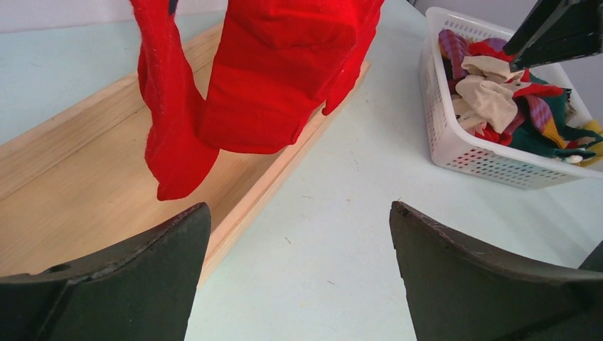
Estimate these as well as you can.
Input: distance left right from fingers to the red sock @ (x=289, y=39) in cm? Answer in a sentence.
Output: It's 0.5 centimeters to the left.
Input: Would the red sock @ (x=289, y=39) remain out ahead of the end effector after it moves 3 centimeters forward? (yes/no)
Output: yes
